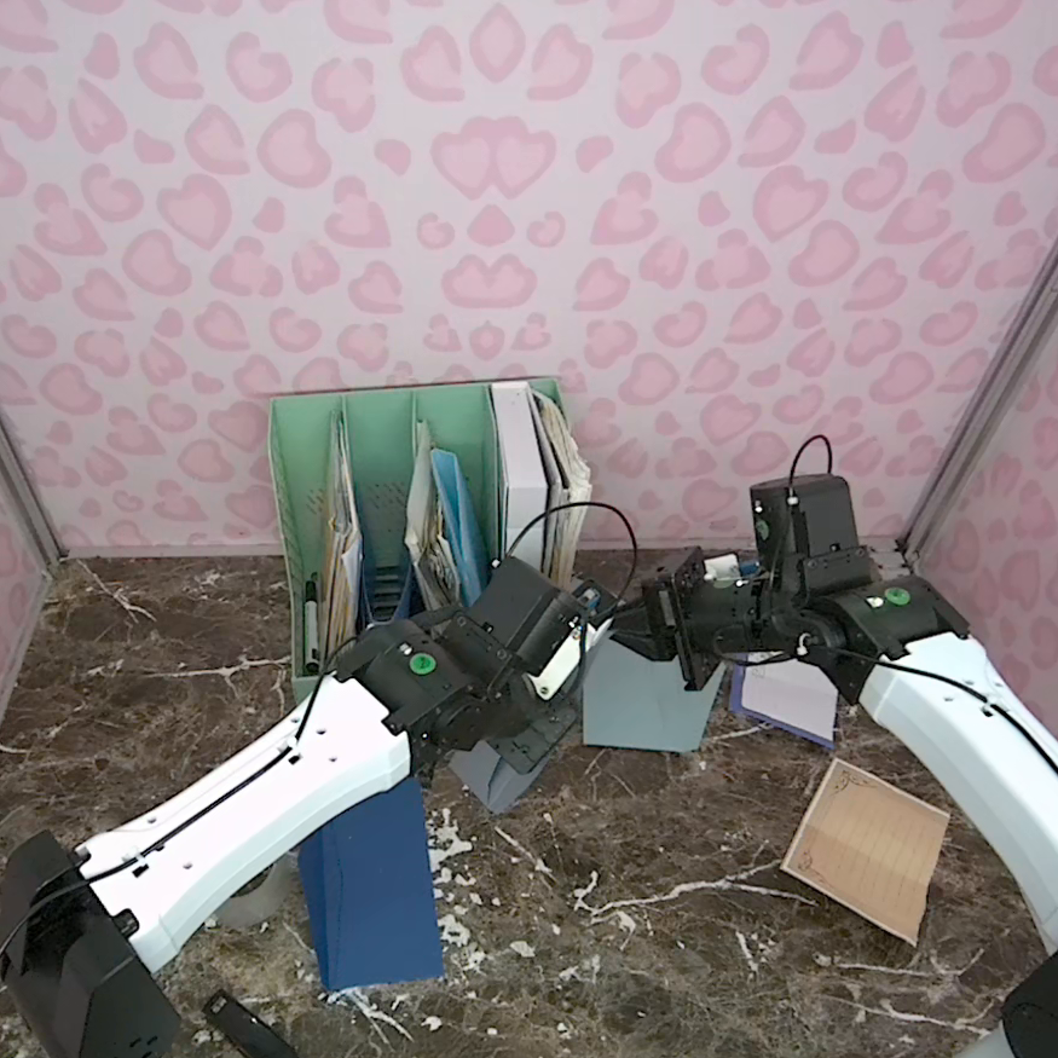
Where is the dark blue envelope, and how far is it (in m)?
(371, 897), 0.921 m
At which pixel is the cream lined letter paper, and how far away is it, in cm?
(862, 842), 95.6 cm
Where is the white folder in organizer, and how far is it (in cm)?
(522, 472), 93.4 cm
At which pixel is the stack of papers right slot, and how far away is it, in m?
(570, 518), 0.941 m
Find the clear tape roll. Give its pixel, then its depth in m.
(275, 894), 0.894 m
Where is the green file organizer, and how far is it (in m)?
(402, 501), 0.908 m
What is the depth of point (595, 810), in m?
0.98
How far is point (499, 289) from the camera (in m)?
1.00
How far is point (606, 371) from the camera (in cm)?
107.3
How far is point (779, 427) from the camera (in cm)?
113.5
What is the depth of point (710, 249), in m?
0.96
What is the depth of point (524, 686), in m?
0.65
